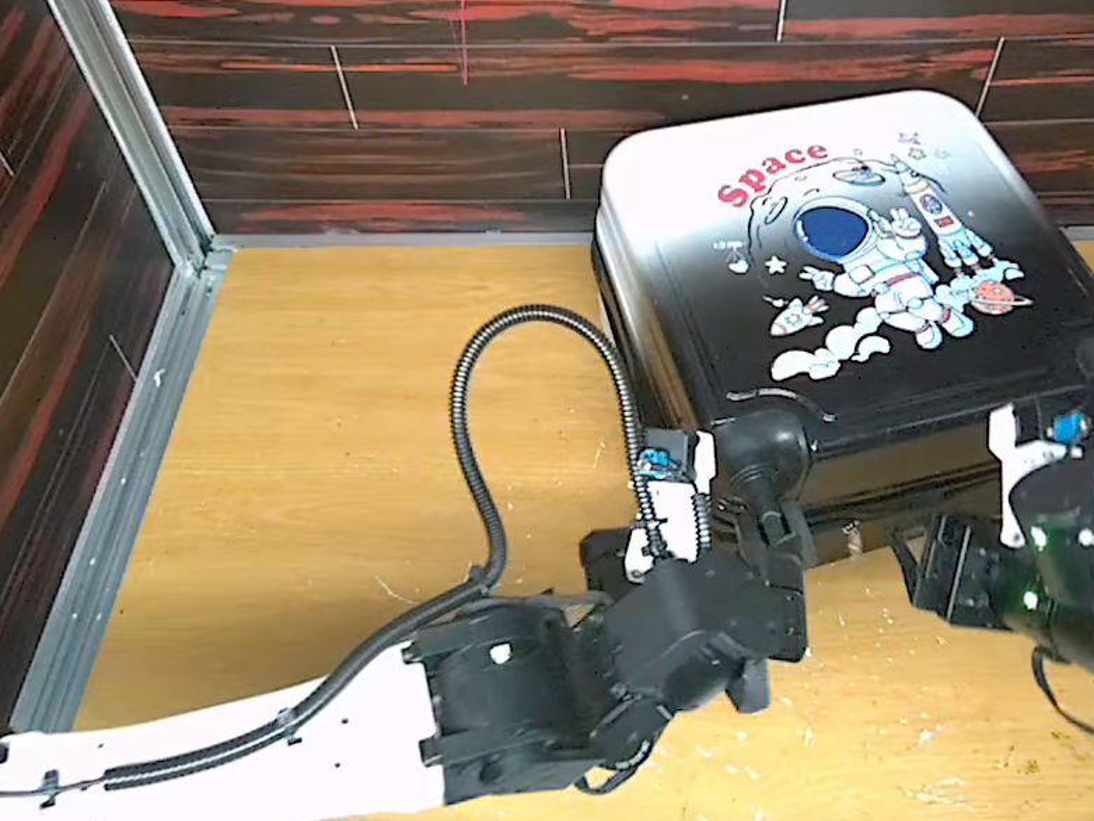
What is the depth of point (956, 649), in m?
0.910
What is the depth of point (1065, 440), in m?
0.618
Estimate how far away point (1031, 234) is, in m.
0.927
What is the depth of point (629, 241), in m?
0.908
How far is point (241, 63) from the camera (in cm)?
106.4
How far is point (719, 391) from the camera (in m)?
0.804
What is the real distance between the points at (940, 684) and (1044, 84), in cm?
62.3
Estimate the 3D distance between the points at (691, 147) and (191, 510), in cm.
60.2
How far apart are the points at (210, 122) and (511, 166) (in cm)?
33.2
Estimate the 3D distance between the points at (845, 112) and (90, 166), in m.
0.785
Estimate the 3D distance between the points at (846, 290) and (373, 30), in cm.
53.5
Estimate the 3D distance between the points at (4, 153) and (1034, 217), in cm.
92.2
